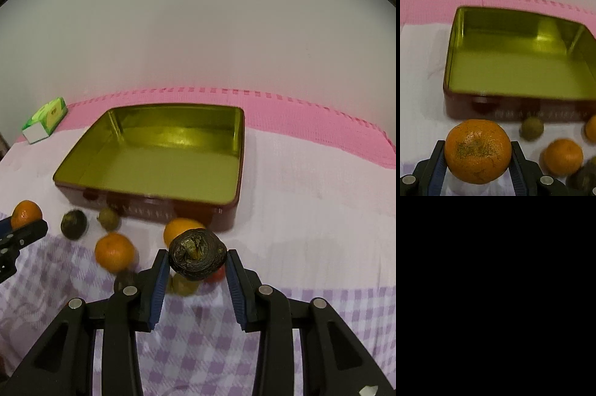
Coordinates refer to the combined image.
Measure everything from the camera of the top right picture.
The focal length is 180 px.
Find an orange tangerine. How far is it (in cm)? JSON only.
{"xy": [477, 151], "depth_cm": 9.6}
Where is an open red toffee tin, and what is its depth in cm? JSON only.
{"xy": [530, 58], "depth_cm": 27.1}
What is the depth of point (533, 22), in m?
0.28
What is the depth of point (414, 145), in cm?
18.1
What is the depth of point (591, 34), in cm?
25.2
